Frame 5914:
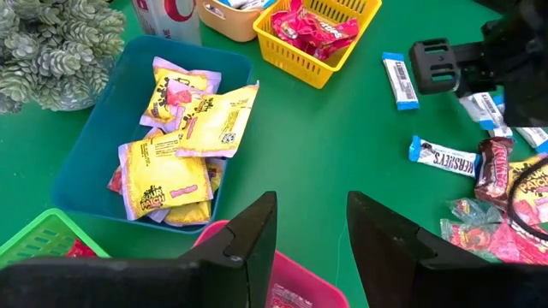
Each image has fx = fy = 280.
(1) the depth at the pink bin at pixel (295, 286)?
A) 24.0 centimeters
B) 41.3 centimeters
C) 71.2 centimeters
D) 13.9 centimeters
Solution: A)
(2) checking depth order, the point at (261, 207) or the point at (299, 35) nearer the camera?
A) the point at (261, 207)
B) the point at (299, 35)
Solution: A)
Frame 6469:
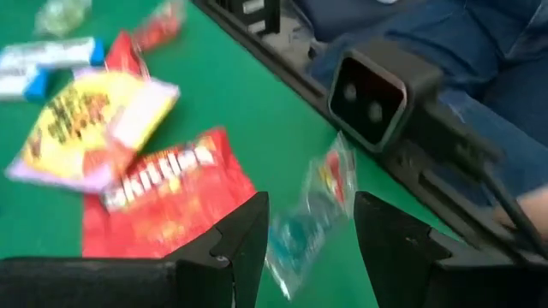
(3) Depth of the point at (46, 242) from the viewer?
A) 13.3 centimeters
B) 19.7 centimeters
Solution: A)
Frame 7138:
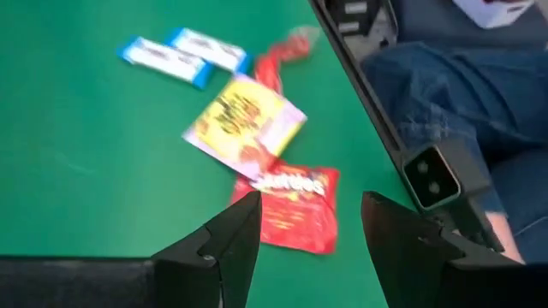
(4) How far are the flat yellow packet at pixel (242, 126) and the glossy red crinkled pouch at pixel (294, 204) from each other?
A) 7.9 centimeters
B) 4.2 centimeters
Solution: A)
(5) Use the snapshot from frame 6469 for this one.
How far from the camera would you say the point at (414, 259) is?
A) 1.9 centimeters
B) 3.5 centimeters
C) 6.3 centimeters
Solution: C)
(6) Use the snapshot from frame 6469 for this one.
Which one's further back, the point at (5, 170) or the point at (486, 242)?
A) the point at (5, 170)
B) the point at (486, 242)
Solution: A)
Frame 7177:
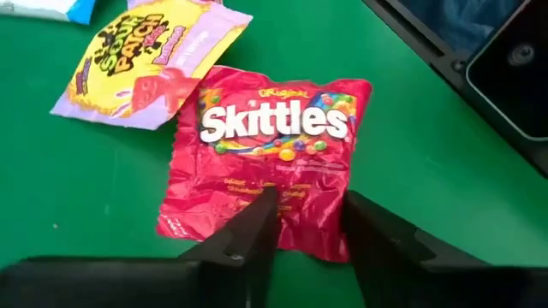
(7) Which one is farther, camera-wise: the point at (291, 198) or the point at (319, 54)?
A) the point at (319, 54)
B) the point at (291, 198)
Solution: A)
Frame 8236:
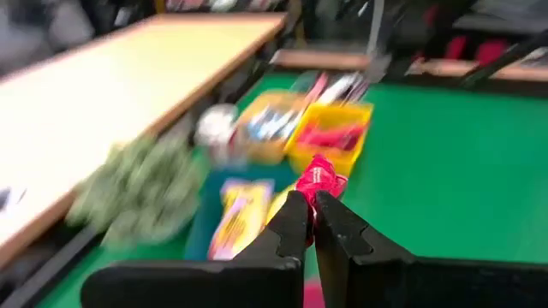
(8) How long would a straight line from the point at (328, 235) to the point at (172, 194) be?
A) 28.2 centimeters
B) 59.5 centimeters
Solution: A)
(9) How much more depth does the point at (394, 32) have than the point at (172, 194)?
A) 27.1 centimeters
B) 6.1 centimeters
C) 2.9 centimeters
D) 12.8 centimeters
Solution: A)
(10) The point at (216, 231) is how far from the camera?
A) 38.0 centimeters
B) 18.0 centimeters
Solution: A)
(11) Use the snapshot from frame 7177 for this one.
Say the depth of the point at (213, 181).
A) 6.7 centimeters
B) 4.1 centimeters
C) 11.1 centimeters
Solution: C)
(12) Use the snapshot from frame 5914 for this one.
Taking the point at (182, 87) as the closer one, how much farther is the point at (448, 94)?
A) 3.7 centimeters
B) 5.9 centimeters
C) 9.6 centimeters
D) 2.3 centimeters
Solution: C)
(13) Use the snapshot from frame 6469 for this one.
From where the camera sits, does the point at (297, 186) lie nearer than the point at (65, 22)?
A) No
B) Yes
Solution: B)
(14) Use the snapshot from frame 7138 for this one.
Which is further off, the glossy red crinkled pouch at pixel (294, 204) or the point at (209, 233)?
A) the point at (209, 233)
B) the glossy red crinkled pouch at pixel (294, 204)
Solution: B)
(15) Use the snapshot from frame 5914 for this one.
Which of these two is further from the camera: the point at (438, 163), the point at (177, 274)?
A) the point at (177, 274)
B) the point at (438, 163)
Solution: B)
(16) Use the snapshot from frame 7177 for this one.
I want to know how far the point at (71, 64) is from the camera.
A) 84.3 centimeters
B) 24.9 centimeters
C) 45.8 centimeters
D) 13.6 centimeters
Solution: D)
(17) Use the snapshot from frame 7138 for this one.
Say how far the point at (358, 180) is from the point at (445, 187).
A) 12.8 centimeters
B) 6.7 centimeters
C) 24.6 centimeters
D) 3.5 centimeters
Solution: B)
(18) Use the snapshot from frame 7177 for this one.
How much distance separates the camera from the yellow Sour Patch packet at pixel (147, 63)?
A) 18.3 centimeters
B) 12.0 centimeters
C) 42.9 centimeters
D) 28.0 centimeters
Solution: B)
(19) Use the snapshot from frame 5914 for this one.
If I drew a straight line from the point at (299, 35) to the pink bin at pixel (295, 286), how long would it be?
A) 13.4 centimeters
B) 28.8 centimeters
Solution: B)
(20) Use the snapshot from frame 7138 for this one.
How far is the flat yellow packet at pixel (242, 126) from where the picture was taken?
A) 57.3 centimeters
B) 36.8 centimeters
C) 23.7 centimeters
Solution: C)
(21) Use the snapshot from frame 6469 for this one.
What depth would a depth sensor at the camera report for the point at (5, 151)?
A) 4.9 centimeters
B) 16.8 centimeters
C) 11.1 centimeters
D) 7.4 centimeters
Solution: B)
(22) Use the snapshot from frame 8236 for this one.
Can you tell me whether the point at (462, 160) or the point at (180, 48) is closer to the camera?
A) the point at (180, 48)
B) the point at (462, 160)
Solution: B)
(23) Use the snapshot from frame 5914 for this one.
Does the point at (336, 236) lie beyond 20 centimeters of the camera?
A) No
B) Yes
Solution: B)
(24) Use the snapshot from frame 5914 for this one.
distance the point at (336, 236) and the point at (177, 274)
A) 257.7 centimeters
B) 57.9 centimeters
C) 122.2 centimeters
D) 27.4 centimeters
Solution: D)
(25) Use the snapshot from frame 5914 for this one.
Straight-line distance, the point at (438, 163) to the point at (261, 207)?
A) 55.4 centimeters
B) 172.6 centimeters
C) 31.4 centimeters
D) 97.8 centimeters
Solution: C)
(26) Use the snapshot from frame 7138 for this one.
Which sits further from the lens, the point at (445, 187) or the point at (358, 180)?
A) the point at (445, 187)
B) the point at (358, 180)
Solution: B)
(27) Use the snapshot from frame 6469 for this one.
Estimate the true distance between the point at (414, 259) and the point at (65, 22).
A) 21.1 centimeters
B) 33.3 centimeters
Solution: B)
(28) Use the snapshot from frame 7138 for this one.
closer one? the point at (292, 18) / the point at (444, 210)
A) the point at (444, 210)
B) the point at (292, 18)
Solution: A)
